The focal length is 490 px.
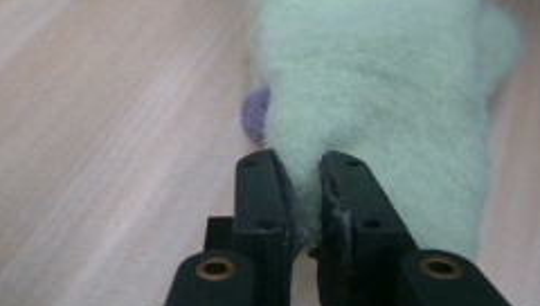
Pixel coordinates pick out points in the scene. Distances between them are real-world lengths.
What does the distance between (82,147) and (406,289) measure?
0.348ft

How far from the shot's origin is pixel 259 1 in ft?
0.435

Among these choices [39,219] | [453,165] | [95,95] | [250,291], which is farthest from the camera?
[95,95]

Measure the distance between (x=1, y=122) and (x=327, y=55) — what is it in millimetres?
97

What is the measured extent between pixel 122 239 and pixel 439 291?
0.089 meters

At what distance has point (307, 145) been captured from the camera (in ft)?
0.326

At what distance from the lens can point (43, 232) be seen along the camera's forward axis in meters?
0.126

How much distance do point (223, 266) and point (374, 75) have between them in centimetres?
6.0

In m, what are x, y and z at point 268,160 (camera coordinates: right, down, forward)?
(0.000, 0.002, 0.096)

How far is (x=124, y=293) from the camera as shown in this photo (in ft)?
0.400

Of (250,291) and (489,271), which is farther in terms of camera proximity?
(489,271)

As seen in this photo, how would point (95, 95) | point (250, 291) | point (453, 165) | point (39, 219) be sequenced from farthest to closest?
1. point (95, 95)
2. point (39, 219)
3. point (453, 165)
4. point (250, 291)

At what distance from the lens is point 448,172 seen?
0.107m

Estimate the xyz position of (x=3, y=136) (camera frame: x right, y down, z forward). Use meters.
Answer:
(-0.077, -0.005, 0.139)

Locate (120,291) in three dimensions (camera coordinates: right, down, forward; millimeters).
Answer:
(-38, 35, 122)

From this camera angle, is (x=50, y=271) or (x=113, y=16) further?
(x=113, y=16)

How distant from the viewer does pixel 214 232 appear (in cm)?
8.6

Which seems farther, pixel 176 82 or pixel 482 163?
pixel 176 82

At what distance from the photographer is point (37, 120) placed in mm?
143

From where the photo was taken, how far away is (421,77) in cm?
11.1

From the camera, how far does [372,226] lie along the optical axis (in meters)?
0.076
